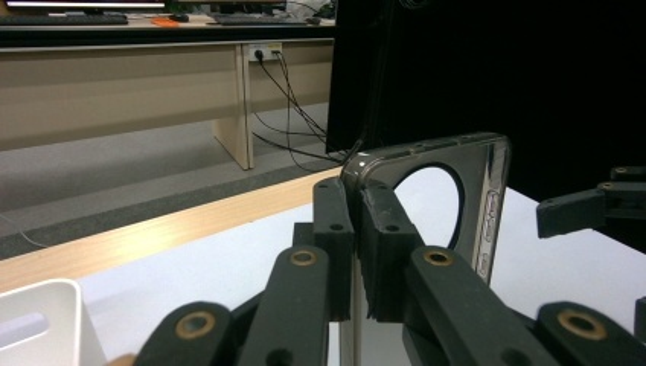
How far does the camera sit from point (422, 348)?
a. 0.2 ft b. 0.1 ft
a
I need to know which is nearer the camera, point (25, 101) or point (75, 153).
a. point (75, 153) b. point (25, 101)
b
Give the 3D distance separating point (387, 37) and point (383, 171).
a. 10.1 ft b. 4.4 ft c. 6.7 ft d. 15.4 ft
b
Is point (556, 292) nearer to the camera than point (387, 37), or the other way round?
a. point (556, 292) b. point (387, 37)
a
What is the distance between the camera and point (383, 171)?
a. 0.7 ft b. 1.2 ft c. 0.4 ft
c
If you stretched a string from point (75, 153) straight to point (223, 128), how long would it be?
a. 0.4 ft b. 1.5 ft c. 2.9 ft d. 0.8 ft
c
From the camera, how far is point (223, 128)?
a. 6.6 ft b. 10.3 ft
a
Can you estimate how far point (556, 292) is from point (422, 348)?
a. 0.2 ft b. 0.7 ft c. 0.3 ft d. 1.3 ft
d
